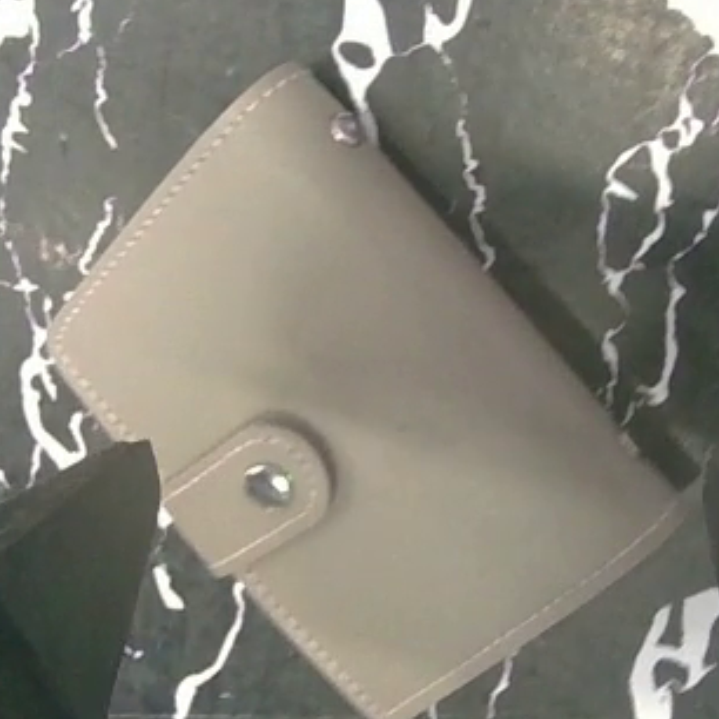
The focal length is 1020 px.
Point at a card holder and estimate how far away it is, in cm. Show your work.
Position in the image: (407, 478)
Edges: (155, 196), (533, 636)
Size in the image = √((533 − 155)² + (636 − 196)²) = 580 px
Physical size ≈ 10.4 cm
Depth = focal length × physical size / size in the image = 1020 × 10.4 / 580 = 18.3 cm
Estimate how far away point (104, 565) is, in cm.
12.7
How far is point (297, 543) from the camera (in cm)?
19.2
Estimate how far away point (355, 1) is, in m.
0.179
